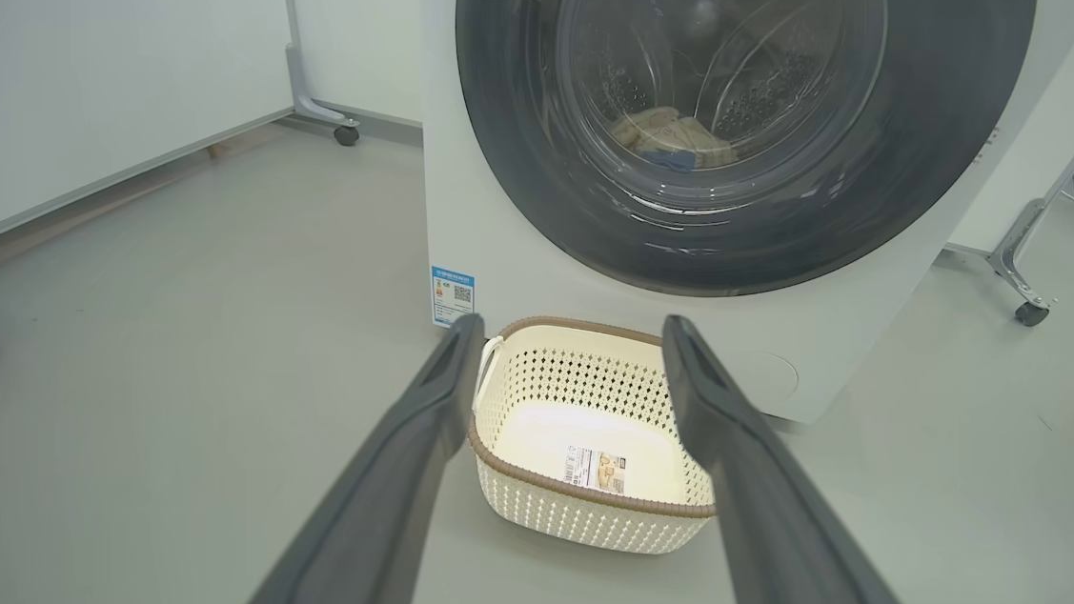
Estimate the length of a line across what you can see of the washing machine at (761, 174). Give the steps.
True size ≈ 53.8 cm
Endpoints: (425, 174), (962, 174)
Size in pixels = 962 − 425 = 537 px
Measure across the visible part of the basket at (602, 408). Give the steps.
True size ≈ 23.6 cm
Endpoints: (579, 542), (616, 329)
Size in pixels = √((616 − 579)² + (542 − 329)²) = 216 px
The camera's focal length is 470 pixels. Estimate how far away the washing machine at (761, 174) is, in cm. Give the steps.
Depth = focal length × true size / size in pixels = 470 × 53.8 / 537 = 47.1 cm
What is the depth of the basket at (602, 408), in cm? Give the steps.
Depth = focal length × true size / size in pixels = 470 × 23.6 / 216 = 51.4 cm
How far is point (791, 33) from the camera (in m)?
0.419
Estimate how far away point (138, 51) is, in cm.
85.6
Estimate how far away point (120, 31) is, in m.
0.815
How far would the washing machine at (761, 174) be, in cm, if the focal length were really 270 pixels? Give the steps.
Depth = focal length × true size / size in pixels = 270 × 53.8 / 537 = 27.1 cm
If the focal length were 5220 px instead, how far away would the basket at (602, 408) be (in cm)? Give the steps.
Depth = focal length × true size / size in pixels = 5220 × 23.6 / 216 = 570.3 cm
